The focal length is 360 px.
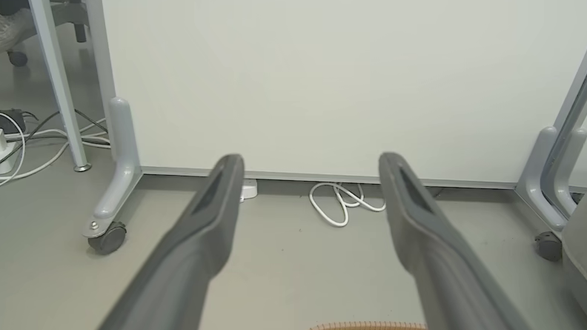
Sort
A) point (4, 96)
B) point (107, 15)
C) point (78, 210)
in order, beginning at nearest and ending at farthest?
point (107, 15) → point (78, 210) → point (4, 96)

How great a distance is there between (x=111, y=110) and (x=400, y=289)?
0.681 m

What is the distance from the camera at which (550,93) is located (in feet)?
2.433

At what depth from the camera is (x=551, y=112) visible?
2.517ft

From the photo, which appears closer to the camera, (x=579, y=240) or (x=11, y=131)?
(x=579, y=240)

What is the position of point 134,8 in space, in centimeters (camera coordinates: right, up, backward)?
(-29.1, 28.8, -66.1)

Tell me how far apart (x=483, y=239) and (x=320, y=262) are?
0.392 m

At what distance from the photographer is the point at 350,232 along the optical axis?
820mm

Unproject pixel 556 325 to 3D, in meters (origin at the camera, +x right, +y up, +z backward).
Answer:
(0.484, -0.299, -0.640)

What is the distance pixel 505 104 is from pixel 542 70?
0.103 m

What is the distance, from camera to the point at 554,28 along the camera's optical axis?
26.04 inches

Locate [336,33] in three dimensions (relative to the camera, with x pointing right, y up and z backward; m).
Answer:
(0.084, 0.255, -0.678)

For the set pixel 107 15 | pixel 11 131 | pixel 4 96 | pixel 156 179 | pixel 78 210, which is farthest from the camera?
pixel 4 96

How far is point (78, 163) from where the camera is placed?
0.961 meters

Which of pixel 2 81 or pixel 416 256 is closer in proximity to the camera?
pixel 416 256

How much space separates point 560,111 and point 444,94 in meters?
0.289

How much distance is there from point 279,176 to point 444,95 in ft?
1.362

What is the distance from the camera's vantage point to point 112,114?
30.15 inches

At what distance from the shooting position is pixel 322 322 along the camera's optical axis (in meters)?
0.637

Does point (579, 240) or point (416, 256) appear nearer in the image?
point (416, 256)

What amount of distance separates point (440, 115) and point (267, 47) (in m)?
0.403

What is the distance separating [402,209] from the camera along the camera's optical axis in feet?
0.263

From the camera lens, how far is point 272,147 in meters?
0.826
